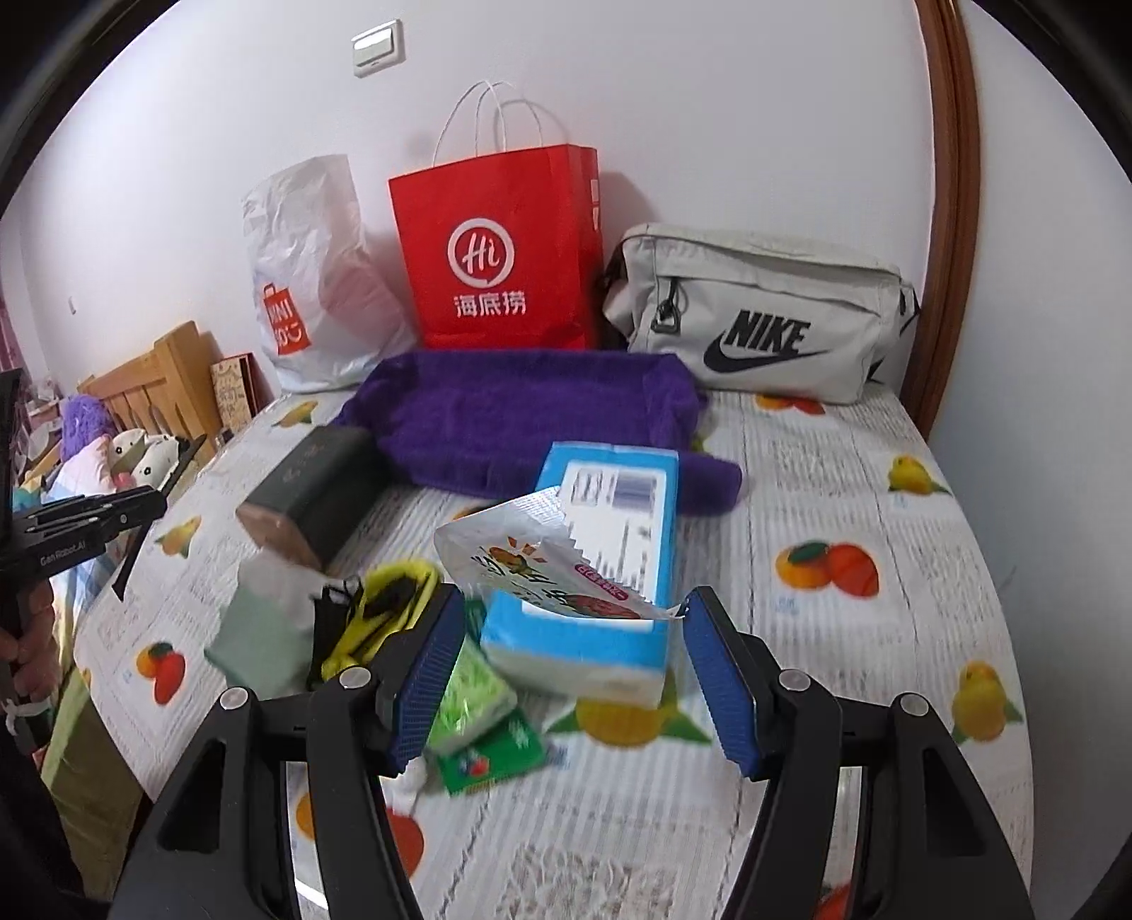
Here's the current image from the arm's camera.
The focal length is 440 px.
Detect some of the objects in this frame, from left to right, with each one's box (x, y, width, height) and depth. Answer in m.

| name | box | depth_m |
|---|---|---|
| grey-green pouch | [204, 585, 109, 114] | 0.197 |
| white plastic bag | [243, 155, 172, 238] | 0.444 |
| purple towel | [335, 350, 406, 164] | 0.437 |
| red paper bag | [389, 144, 214, 205] | 0.435 |
| green packet | [427, 636, 91, 120] | 0.189 |
| green packet | [438, 708, 109, 87] | 0.192 |
| blue and white box | [481, 442, 197, 266] | 0.254 |
| grey Nike bag | [604, 224, 312, 179] | 0.403 |

